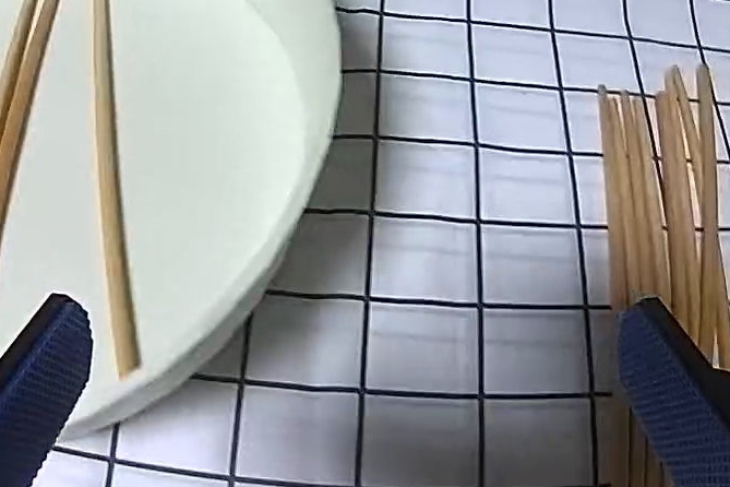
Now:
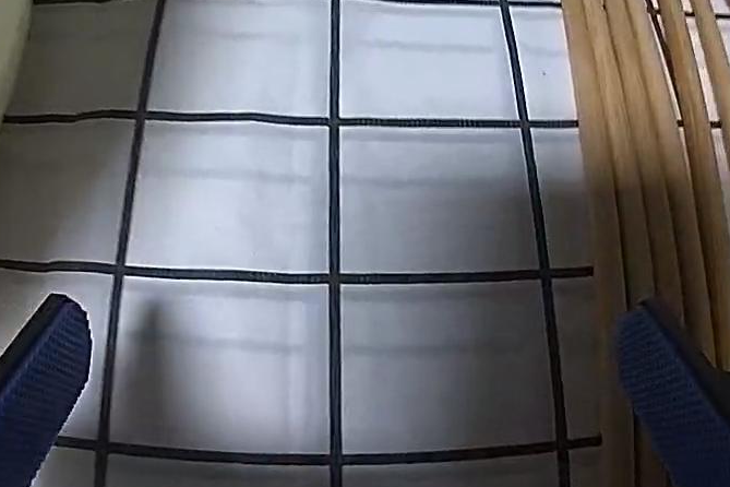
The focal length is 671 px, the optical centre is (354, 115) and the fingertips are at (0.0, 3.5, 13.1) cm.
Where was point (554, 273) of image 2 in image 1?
[591, 311]
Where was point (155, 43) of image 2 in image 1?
[375, 170]
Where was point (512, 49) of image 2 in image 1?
[573, 182]
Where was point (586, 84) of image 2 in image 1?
[614, 205]
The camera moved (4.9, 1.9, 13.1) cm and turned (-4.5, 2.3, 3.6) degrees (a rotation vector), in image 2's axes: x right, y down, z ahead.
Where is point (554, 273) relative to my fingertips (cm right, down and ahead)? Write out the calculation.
In image 1: (591, 311)
Lens distortion: too large to triangulate
Estimated depth ~ 14.4 cm
Right of the camera ~ 4.5 cm
Down from the camera ~ 3.6 cm
Offset = (right, down, depth) - fingertips = (4.5, 3.6, 14.4) - (0.0, 3.5, 13.1) = (4.5, 0.1, 1.3) cm
Between the fingers? maybe
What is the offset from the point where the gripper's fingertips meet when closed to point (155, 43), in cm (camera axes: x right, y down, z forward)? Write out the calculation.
In image 1: (375, 170)
Lens distortion: small
Without the rotation = (375, 170) rotated by (4.5, -2.3, -3.6) degrees = (350, 117)
Disparity in x = 350 - 155 = 195 px
Pixels from centre = 350 - 354 = -4 px
Depth = (focal length * move right - pixels from centre * move ahead) / disparity = (671 * 4.9 - (-4) * 13.1) / 195 = (3287.9 - (-52.4)) / 195 = 3340.3 / 195 = 17.1 cm
Right of the camera ~ -5.3 cm
Down from the camera ~ -1.9 cm
Offset = (right, down, depth) - fingertips = (-5.3, -1.9, 17.1) - (0.0, 3.5, 13.1) = (-5.3, -5.4, 4.0) cm
Between the fingers? no
